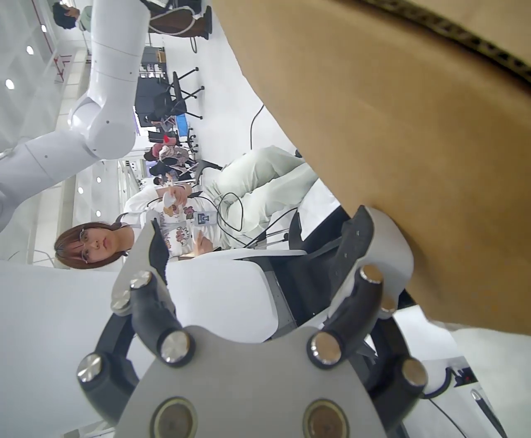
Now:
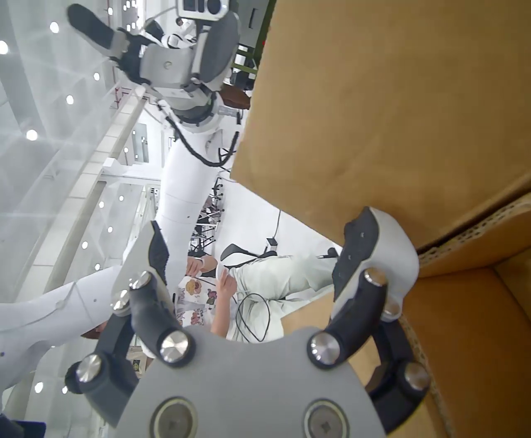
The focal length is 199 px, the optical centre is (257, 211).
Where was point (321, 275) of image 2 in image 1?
[283, 160]
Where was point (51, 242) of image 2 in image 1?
[44, 233]
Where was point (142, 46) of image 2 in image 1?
out of view
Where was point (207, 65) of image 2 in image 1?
out of view
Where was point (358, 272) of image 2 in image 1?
on the gripper
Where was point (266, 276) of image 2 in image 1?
[234, 176]
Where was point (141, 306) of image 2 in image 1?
on the gripper
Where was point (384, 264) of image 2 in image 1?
moved
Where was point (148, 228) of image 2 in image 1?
on the gripper
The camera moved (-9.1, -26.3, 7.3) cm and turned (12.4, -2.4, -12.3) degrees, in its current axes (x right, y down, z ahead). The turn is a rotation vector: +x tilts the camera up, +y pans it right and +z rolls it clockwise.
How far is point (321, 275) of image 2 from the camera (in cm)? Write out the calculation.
Match in image 1: (283, 160)
Lens distortion: small
With the camera's turn undone = (283, 160) rotated by (-12.4, 2.4, 12.3) degrees = (296, 211)
Disparity in y = 211 - 275 = -64 px
Pixels from centre = 211 - 211 = 0 px
Depth = (focal length * move down - pixels from centre * move ahead) / disparity = (199 * (-26.3) - 0 * 7.3) / (-64) = (-5233.7 - 0) / (-64) = -5233.7 / (-64) = 81.8 cm
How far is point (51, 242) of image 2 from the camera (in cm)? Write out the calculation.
Match in image 1: (44, 233)
Lens distortion: too large to triangulate
Estimated depth ≈ 376.0 cm
